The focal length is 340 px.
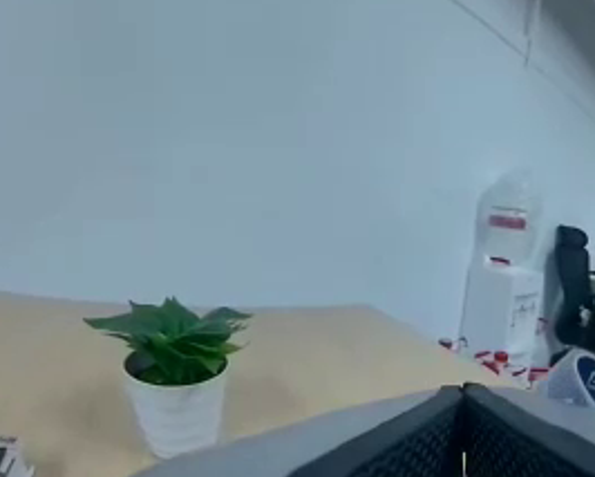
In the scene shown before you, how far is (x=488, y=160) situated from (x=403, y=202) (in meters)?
0.625

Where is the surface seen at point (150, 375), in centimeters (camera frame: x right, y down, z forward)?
(-15.9, 13.8, 36.7)

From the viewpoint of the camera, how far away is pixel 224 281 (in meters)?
1.185

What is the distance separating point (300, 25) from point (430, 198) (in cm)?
89.9

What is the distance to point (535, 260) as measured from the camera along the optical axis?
184.0cm

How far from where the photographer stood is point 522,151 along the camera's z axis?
5.453 feet

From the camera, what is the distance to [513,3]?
59.24 inches

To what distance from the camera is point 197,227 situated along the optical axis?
3.720 ft

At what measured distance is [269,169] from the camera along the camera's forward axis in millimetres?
1188

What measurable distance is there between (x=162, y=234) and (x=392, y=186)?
86.2cm

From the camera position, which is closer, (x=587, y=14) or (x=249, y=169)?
(x=249, y=169)

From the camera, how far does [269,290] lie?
124.1cm

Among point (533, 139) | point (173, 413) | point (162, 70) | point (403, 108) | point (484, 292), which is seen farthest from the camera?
point (533, 139)

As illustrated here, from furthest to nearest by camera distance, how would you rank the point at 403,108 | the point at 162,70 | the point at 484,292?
the point at 484,292 > the point at 403,108 > the point at 162,70

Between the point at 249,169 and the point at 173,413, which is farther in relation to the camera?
the point at 249,169

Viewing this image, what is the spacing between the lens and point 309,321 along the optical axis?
0.863 meters

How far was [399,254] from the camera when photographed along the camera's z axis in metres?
1.423

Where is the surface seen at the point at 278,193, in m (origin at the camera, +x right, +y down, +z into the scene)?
(-0.067, -0.151, 1.210)

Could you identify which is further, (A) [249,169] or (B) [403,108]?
(B) [403,108]

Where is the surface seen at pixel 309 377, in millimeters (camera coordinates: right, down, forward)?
(10, 226, 560)

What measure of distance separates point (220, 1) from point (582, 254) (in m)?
2.621

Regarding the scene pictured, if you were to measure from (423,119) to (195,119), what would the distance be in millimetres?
925

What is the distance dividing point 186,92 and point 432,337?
4.746 feet
